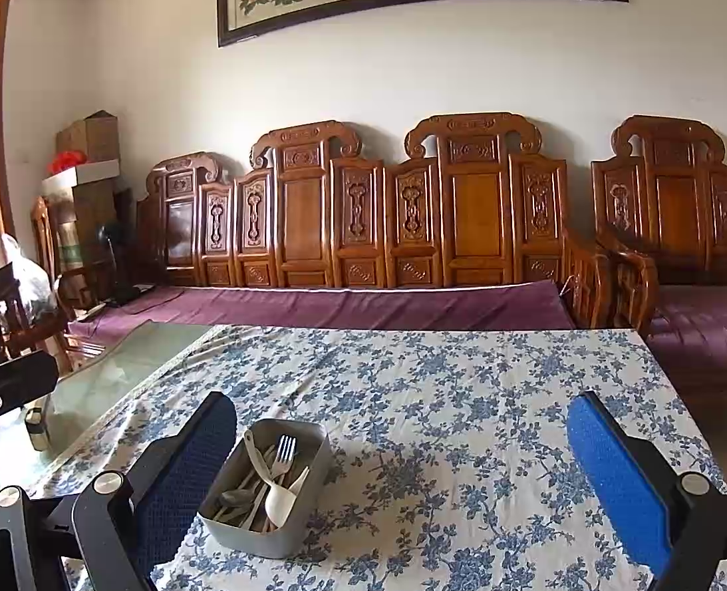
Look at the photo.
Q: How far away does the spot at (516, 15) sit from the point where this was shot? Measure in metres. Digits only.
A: 1.235
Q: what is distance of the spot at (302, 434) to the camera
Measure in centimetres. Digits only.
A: 58.3
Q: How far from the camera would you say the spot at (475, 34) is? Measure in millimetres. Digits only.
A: 1315
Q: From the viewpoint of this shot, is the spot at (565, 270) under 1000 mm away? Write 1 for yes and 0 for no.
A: 0
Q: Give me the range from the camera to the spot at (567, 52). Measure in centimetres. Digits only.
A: 122.4
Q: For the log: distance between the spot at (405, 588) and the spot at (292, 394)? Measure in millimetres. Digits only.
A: 445
